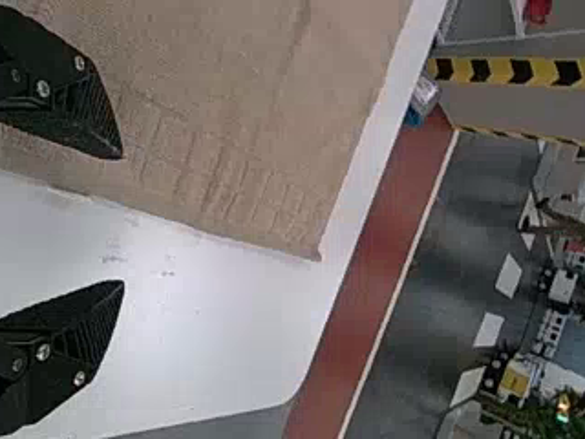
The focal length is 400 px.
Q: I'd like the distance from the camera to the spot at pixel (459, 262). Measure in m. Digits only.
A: 4.14
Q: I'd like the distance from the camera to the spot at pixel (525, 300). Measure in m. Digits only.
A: 8.96
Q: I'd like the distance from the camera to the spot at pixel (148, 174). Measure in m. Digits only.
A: 0.26
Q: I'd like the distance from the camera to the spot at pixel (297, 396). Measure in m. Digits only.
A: 2.26
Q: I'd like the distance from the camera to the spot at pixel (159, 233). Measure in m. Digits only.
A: 0.28
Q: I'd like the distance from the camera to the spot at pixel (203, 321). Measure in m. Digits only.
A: 0.34
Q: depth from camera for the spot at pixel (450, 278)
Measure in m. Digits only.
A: 4.04
